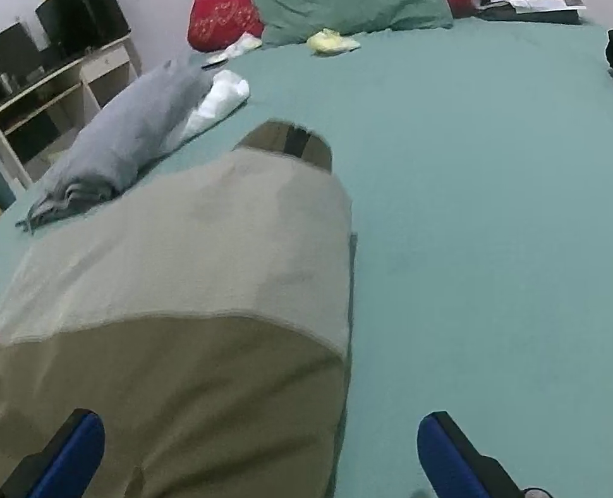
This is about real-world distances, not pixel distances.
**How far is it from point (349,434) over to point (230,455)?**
approx. 67 mm

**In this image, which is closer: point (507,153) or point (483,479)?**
point (483,479)

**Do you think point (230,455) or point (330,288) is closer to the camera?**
point (230,455)

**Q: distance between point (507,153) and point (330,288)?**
approx. 254 mm

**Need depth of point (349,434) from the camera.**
approx. 169 mm

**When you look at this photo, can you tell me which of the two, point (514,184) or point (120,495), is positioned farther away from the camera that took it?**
point (514,184)

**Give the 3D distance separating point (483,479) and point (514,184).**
approx. 274 mm

